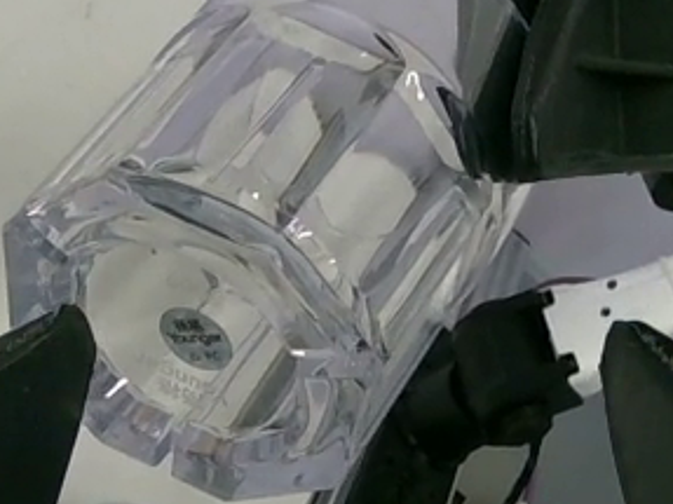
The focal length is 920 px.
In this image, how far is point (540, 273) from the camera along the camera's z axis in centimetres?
90.6

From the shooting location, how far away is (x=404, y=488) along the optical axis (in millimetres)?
627

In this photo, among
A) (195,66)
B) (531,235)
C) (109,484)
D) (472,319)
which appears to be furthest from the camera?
(531,235)

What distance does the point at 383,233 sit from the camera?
5.49 inches

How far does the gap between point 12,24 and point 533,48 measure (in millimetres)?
565

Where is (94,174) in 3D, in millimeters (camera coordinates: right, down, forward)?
(-35, -11, 133)

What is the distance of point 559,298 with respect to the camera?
57.6cm

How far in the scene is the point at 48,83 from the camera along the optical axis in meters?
0.646

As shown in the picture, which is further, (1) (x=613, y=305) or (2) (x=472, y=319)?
(2) (x=472, y=319)

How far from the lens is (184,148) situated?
0.134m

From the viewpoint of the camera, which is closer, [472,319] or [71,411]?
[71,411]

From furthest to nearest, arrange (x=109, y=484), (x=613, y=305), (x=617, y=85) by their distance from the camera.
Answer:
(x=613, y=305), (x=109, y=484), (x=617, y=85)

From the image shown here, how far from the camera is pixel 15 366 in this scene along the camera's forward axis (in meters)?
0.125

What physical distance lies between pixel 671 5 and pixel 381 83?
0.102 meters

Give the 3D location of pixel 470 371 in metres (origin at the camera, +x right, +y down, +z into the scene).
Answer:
(0.086, 0.077, 0.591)

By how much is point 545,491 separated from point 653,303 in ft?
0.840

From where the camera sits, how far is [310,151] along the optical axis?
0.137 m

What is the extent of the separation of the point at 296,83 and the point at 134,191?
3.3 centimetres

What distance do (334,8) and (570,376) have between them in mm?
440

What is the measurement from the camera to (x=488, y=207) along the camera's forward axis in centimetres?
16.6

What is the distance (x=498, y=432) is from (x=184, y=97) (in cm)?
48.1

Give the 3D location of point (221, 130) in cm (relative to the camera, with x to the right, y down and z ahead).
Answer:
(-1.7, -1.8, 13.7)

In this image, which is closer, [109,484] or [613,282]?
[109,484]
